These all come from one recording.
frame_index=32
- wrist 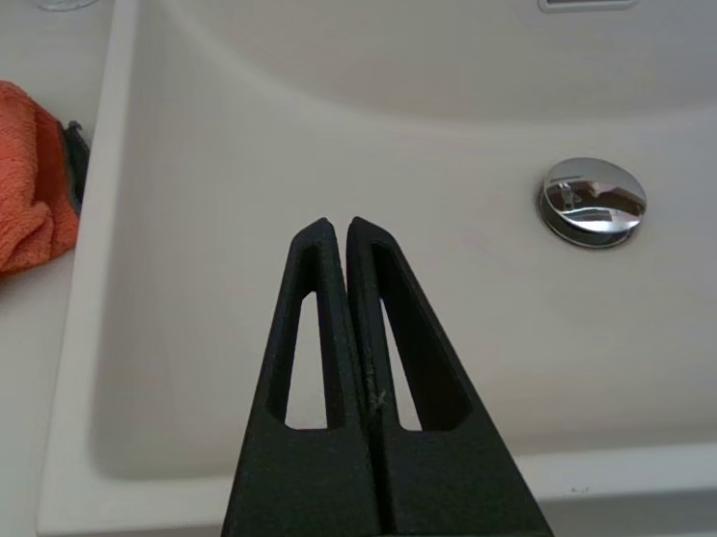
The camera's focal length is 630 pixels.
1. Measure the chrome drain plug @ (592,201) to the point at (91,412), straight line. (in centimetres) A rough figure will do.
35 centimeters
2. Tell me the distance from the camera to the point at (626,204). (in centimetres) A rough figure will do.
44 centimeters
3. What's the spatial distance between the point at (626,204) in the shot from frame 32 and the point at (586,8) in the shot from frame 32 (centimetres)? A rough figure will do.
14 centimeters
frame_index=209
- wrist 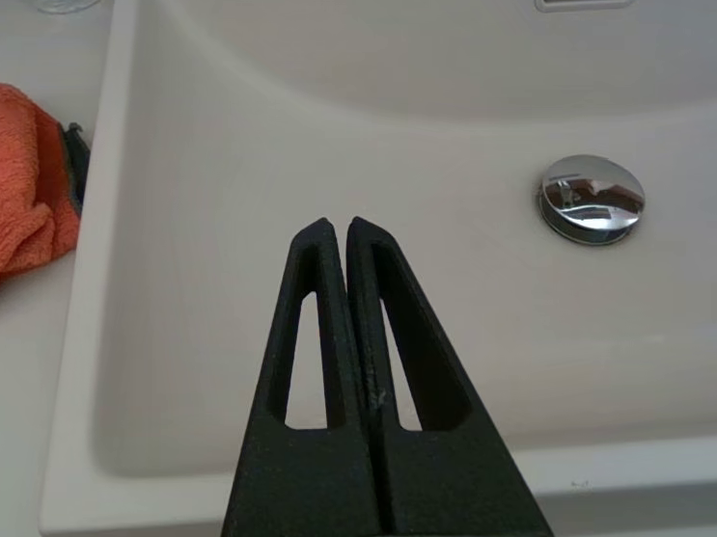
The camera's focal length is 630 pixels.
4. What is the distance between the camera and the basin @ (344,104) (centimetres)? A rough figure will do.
46 centimeters
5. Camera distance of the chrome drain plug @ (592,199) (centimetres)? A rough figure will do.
44 centimeters
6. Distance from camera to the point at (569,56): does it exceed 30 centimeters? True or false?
true
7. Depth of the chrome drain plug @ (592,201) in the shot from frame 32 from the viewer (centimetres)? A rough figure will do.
44 centimeters
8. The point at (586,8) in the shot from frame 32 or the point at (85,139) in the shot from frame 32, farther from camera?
the point at (586,8) in the shot from frame 32
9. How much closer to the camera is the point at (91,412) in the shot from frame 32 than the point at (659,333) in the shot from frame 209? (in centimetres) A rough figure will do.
16 centimeters
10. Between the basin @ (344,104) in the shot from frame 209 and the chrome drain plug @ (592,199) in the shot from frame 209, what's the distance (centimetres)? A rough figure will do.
18 centimeters
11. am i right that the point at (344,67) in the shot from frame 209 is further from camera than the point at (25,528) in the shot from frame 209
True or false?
true
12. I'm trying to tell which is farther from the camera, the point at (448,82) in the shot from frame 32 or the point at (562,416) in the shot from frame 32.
the point at (448,82) in the shot from frame 32
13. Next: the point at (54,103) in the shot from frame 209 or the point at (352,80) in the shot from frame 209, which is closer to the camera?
the point at (54,103) in the shot from frame 209
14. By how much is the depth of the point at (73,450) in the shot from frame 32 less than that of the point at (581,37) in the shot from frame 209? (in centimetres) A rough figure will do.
25 centimeters
